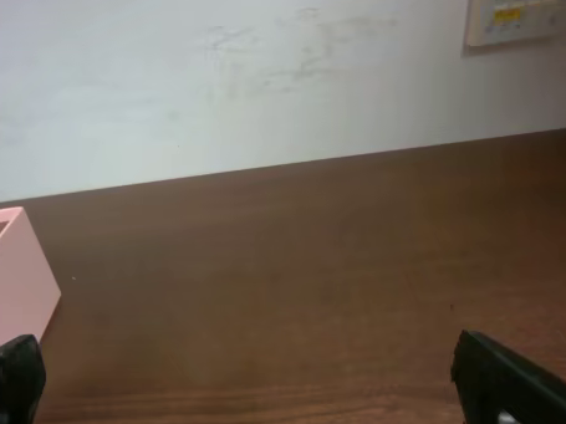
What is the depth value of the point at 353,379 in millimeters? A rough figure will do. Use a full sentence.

The z-distance from the camera to the point at 353,379 is 290 mm.

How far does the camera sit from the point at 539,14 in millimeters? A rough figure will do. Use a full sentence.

From the look of it, the point at 539,14 is 564 mm from the camera.

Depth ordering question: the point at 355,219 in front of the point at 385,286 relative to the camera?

no

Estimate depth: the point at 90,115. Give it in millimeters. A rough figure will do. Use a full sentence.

The point at 90,115 has a depth from the camera of 555 mm.

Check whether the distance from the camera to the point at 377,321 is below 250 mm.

no

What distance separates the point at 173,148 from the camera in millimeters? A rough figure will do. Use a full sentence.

The camera is separated from the point at 173,148 by 596 mm.

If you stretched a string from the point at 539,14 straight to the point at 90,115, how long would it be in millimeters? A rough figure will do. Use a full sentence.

Between the point at 539,14 and the point at 90,115, the distance is 624 mm.

